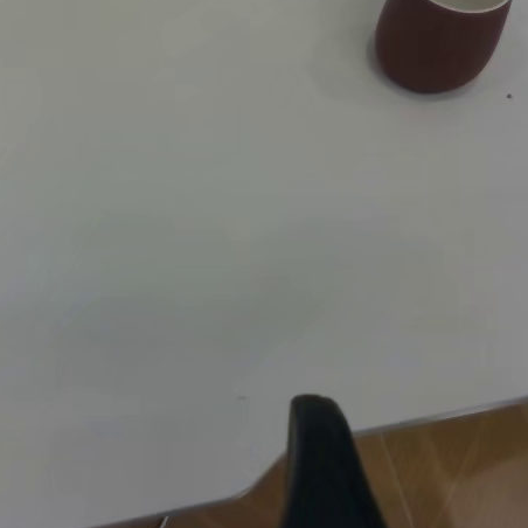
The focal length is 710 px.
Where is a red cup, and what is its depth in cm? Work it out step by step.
Pixel: (443, 39)
Edges: (375, 43), (497, 43)
Size in the image = 497 - 375 = 122 px
Actual size ≈ 9.4 cm
Distance = focal length * actual size / size in the image = 710 * 9.4 / 122 = 54.7 cm
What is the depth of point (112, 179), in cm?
56.2
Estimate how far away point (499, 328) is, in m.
0.509
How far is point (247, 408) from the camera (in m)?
0.484
